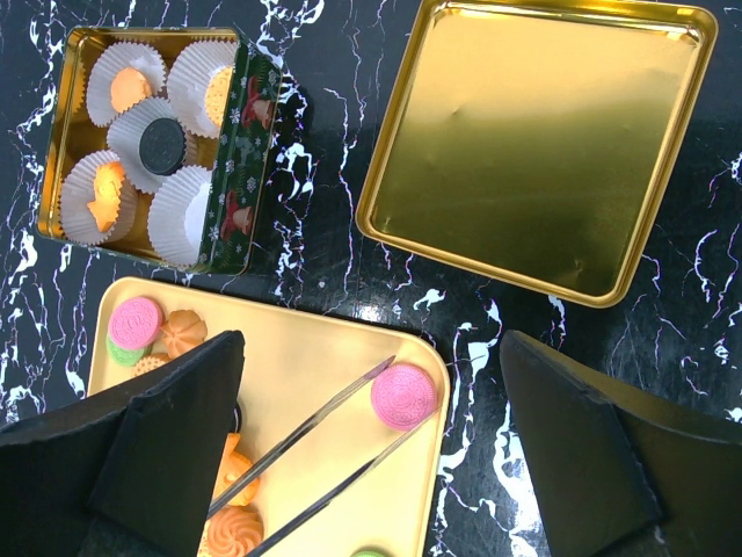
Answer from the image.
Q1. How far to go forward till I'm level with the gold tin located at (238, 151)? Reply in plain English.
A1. Still 19.4 cm.

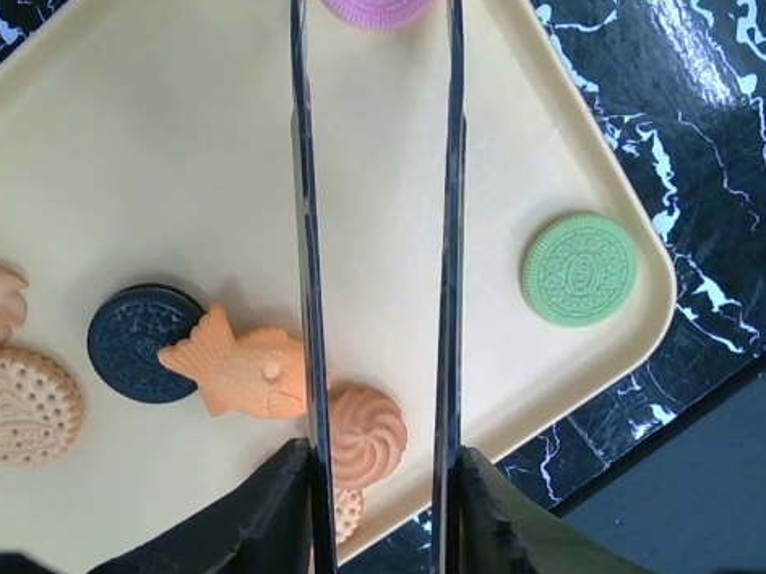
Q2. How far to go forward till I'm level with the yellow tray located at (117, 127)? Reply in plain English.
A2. Still 12.3 cm.

